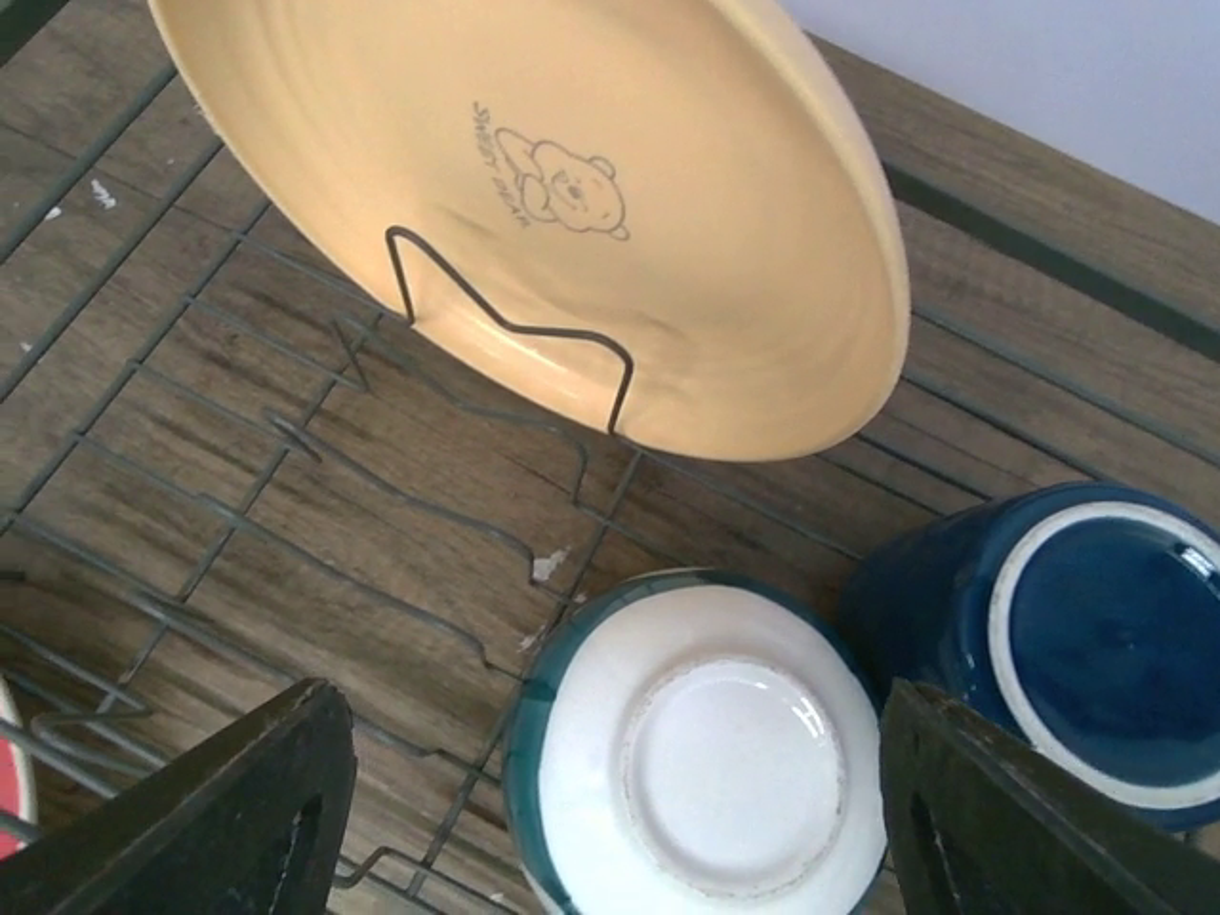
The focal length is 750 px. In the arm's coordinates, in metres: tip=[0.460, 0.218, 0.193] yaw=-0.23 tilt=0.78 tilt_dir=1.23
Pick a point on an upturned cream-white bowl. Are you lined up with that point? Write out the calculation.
Upturned cream-white bowl: at (717, 763)
Spot straight below the gripper: (574, 720)
Offset right in the picture ~ 0.033 m
Offset up in the picture ~ -0.010 m
Picture right, in the arm's axes = (cos(yaw), sin(yaw)) = (cos(-0.23), sin(-0.23)) = (0.974, -0.228)
Picture up, in the arm's axes = (-sin(yaw), cos(yaw)) = (0.228, 0.974)
Move = offset right * picture right + offset up * picture up = 0.033 * (0.974, -0.228) + (-0.010) * (0.228, 0.974) = (0.030, -0.017) m
Target = tip + move = (0.460, 0.218) + (0.030, -0.017) = (0.490, 0.201) m
Length of the move = sqrt(0.030**2 + (-0.017)**2) = 0.034 m
Lined up (within 0.02 m)? 0.034 >= 0.02, so no
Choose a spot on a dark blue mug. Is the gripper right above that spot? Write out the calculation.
Dark blue mug: at (1087, 631)
Spot straight below the gripper: (574, 720)
Offset right in the picture ~ 0.121 m
Offset up in the picture ~ 0.021 m
Picture right, in the arm's axes = (cos(yaw), sin(yaw)) = (cos(-0.23), sin(-0.23)) = (0.974, -0.228)
Picture up, in the arm's axes = (-sin(yaw), cos(yaw)) = (0.228, 0.974)
Move = offset right * picture right + offset up * picture up = 0.121 * (0.974, -0.228) + 0.021 * (0.228, 0.974) = (0.123, -0.007) m
Target = tip + move = (0.460, 0.218) + (0.123, -0.007) = (0.583, 0.211) m
Length of the move = sqrt(0.123**2 + (-0.007)**2) = 0.123 m
Lined up (within 0.02 m)? 0.123 >= 0.02, so no
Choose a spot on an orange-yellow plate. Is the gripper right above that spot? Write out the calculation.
Orange-yellow plate: at (572, 191)
Spot straight below the gripper: (574, 720)
Offset right in the picture ~ -0.005 m
Offset up in the picture ~ 0.132 m
Picture right, in the arm's axes = (cos(yaw), sin(yaw)) = (cos(-0.23), sin(-0.23)) = (0.974, -0.228)
Picture up, in the arm's axes = (-sin(yaw), cos(yaw)) = (0.228, 0.974)
Move = offset right * picture right + offset up * picture up = -0.005 * (0.974, -0.228) + 0.132 * (0.228, 0.974) = (0.025, 0.130) m
Target = tip + move = (0.460, 0.218) + (0.025, 0.130) = (0.485, 0.348) m
Length of the move = sqrt(0.025**2 + 0.130**2) = 0.132 m
Lined up (within 0.02 m)? 0.132 >= 0.02, so no
